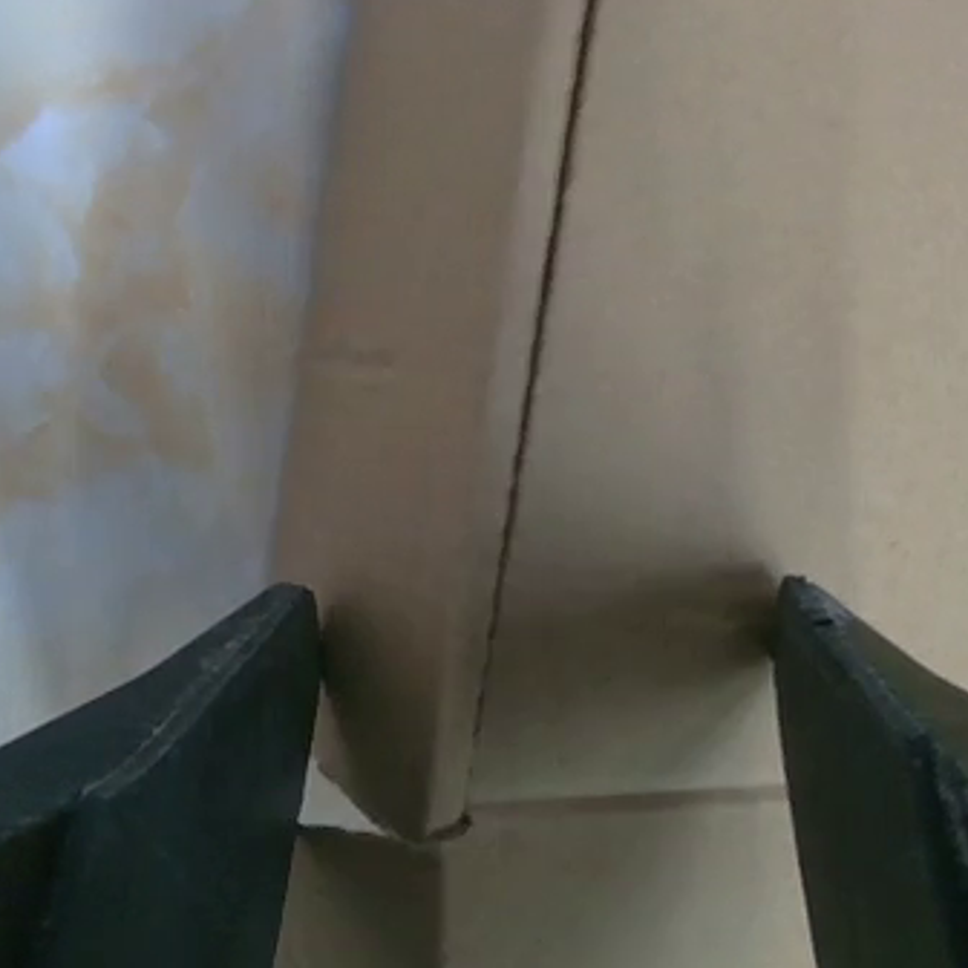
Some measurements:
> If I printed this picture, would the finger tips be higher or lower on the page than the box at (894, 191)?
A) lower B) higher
A)
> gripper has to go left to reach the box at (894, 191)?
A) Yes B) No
B)
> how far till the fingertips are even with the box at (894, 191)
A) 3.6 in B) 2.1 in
B)
